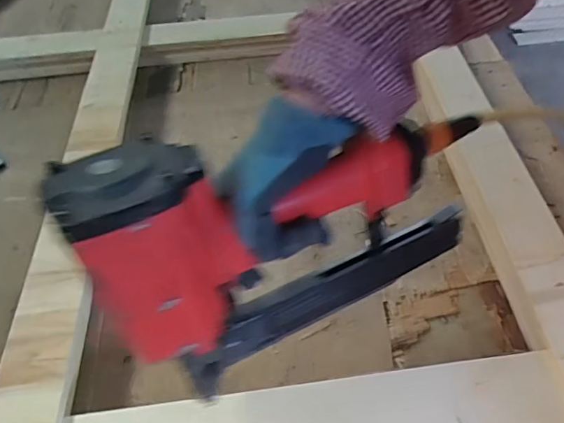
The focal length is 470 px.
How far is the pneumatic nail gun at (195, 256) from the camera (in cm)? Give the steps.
Edge pixels: (64, 237), (459, 209)
Real size ≈ 32.3 cm
Size in the image = sqrt((459 - 64)^2 + (237 - 209)^2) = 396 px
Depth = focal length * real size / size in the image = 470 * 32.3 / 396 = 38.3 cm
